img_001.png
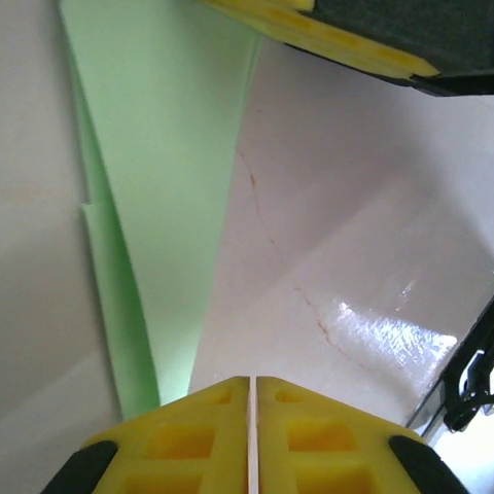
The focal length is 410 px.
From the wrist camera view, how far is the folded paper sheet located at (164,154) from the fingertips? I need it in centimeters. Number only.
6.4

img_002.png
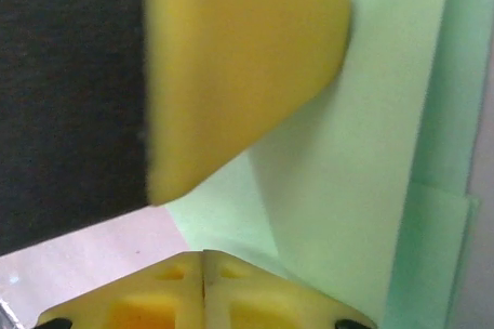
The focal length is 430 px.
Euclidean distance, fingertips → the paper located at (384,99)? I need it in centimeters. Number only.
5.3

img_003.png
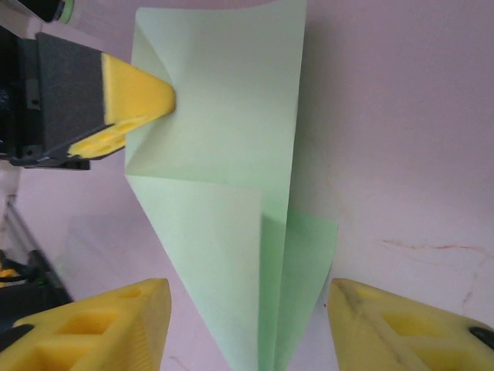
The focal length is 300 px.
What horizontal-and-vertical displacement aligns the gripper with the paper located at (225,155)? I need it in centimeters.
left: 1.3, up: 1.7

